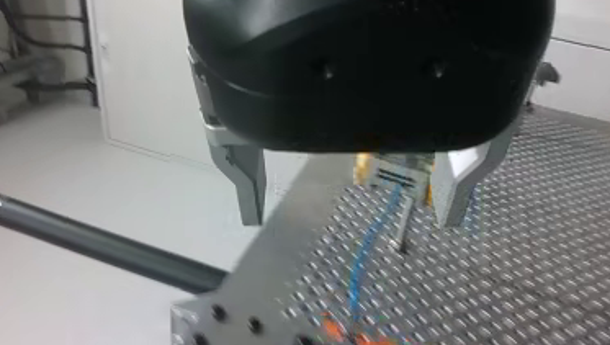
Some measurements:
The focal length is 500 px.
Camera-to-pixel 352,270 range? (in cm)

45 cm

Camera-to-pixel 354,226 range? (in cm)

51 cm

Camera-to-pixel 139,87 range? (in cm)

173 cm

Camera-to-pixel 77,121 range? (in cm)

203 cm

